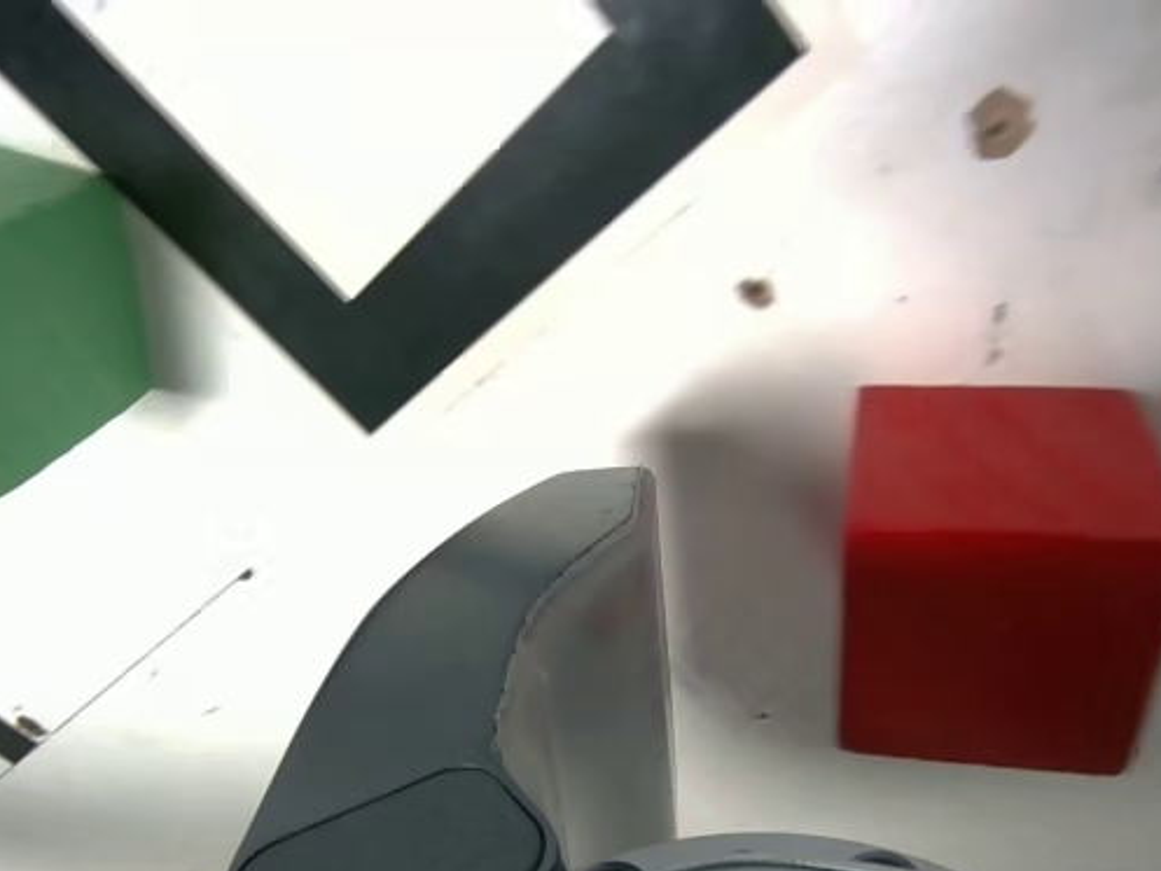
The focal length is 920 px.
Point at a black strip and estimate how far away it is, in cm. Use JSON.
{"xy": [683, 64], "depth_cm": 12.0}
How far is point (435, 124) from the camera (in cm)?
13.2
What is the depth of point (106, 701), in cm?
23.8
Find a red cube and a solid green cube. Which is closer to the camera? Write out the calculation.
Red cube: at (1019, 524), depth: about 10.6 cm
Solid green cube: at (24, 337), depth: about 13.7 cm
Depths: 10.6 < 13.7
Closer to the camera: red cube
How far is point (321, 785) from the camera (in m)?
0.075
